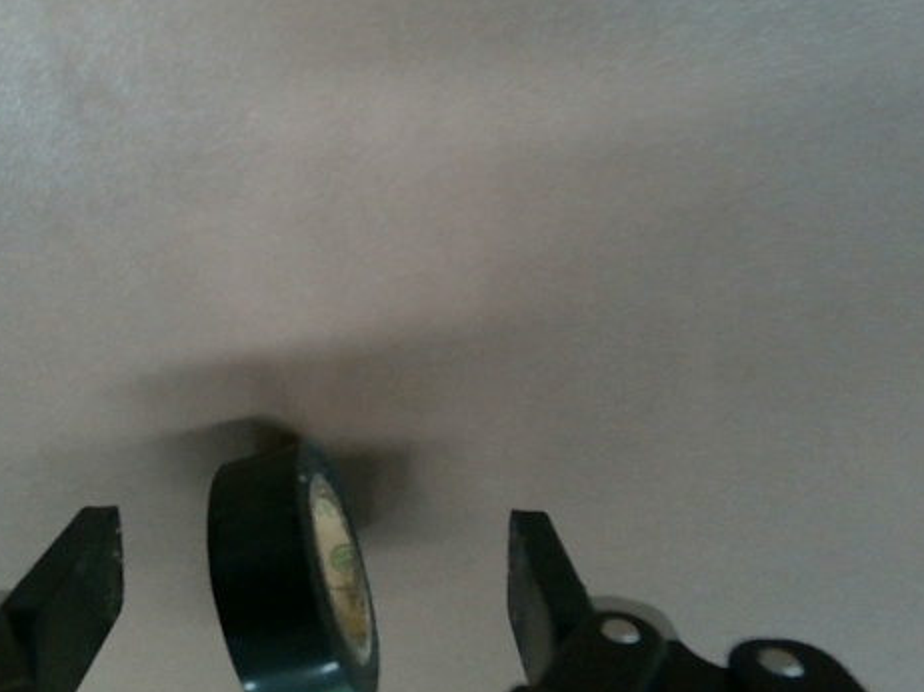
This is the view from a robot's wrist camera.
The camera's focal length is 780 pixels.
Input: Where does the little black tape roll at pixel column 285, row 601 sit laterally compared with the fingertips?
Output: left: 3 mm
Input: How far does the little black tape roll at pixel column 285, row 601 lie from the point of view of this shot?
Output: 131 mm
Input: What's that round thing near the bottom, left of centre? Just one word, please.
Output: Tape
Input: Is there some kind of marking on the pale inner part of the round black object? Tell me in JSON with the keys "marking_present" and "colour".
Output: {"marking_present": true, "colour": "green"}
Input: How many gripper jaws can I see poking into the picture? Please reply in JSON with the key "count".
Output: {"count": 2}
